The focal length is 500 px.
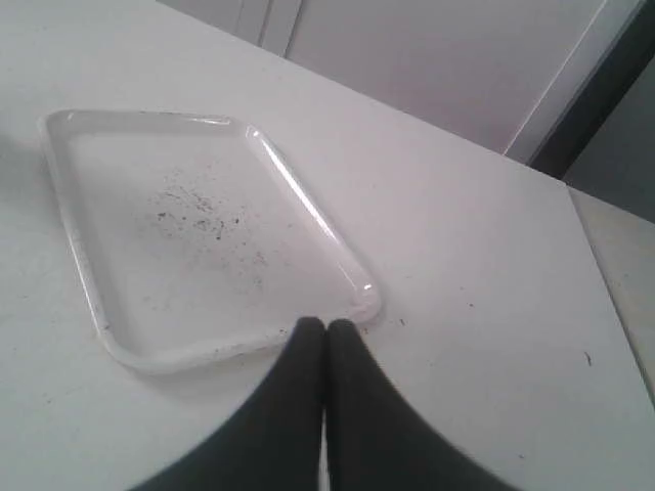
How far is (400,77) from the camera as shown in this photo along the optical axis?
1044 mm

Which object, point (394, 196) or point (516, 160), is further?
point (516, 160)

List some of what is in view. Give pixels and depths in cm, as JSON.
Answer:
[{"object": "tray", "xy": [93, 287], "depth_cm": 30.1}]

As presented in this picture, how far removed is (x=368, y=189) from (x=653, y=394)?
0.299 m

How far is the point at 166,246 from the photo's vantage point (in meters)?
0.353

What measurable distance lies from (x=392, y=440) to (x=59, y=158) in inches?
15.41

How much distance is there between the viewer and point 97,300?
0.972ft

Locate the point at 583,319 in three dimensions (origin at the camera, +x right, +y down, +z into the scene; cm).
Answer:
(23.3, 8.7, 46.1)

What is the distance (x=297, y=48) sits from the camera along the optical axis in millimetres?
1088

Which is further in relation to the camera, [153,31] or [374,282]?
[153,31]

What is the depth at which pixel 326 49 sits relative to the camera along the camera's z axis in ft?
3.504

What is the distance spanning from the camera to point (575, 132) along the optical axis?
0.966 meters

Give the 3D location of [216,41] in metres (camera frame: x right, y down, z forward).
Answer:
(-0.151, -0.250, 0.697)

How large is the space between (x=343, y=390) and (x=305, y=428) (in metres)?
0.014

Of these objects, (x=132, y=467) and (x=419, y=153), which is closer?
(x=132, y=467)

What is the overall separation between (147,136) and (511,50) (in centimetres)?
75.1

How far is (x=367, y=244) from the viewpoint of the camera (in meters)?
0.439

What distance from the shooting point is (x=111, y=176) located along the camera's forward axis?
1.289 feet
